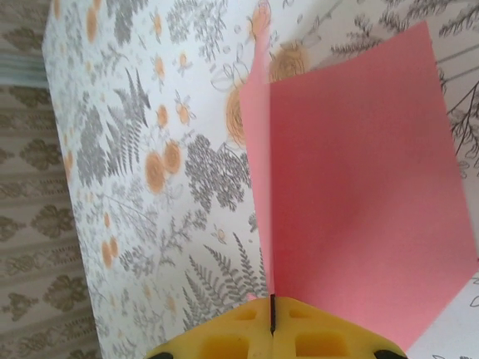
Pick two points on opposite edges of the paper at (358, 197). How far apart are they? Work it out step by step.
True size ≈ 9.0 cm
Opposite edges: (271, 216), (459, 176)
Apparent size = √((459 − 271)² + (216 − 176)²) = 192 px
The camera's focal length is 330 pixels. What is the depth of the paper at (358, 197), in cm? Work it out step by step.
Depth = focal length × true size ÷ apparent size = 330 × 9.0 ÷ 192 = 15.5 cm
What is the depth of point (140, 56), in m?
0.313
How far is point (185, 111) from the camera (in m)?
0.263
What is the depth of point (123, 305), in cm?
43.0
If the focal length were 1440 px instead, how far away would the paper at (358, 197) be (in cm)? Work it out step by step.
Depth = focal length × true size ÷ apparent size = 1440 × 9.0 ÷ 192 = 67.5 cm
